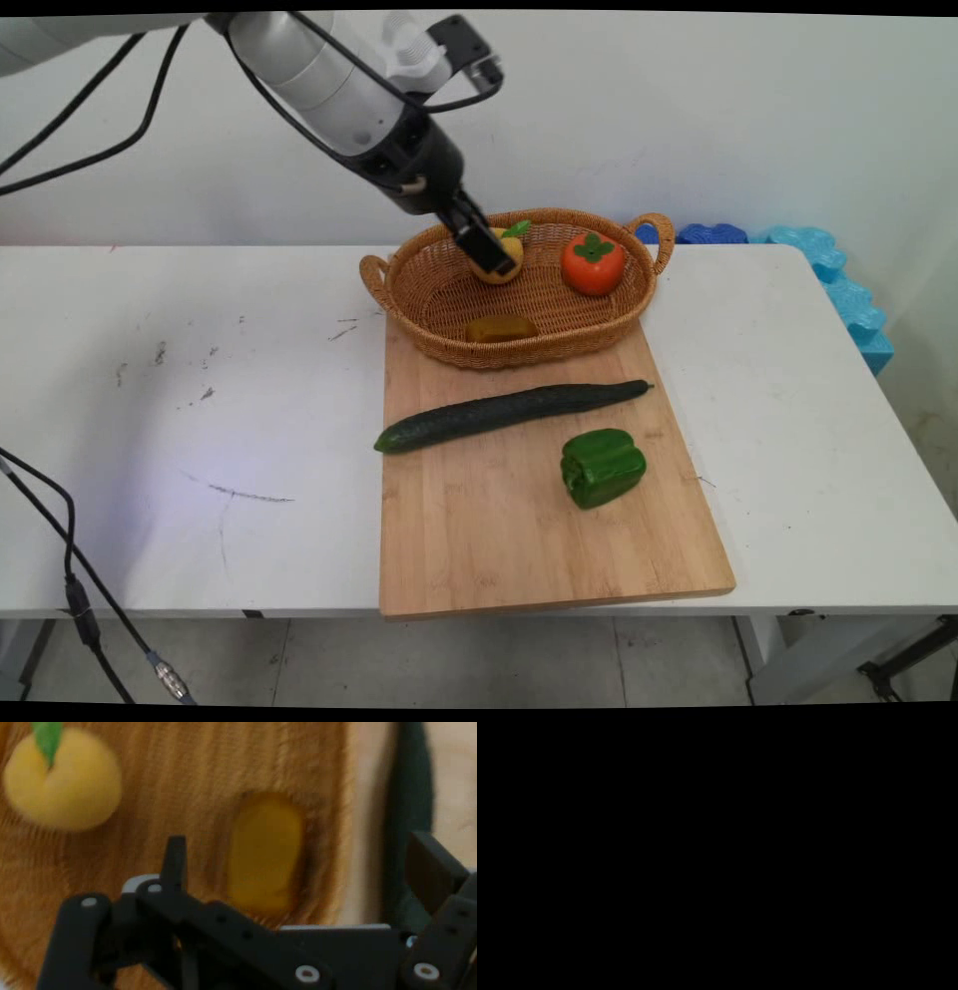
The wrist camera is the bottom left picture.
Operator: Could you tell me the width of the yellow fruit near (62, 787) (centimeters)?
Robot: 8.1cm
Operator: Checking: how far is the basket near (197, 759) from my camera right now (centimeters)?
Robot: 41.1cm
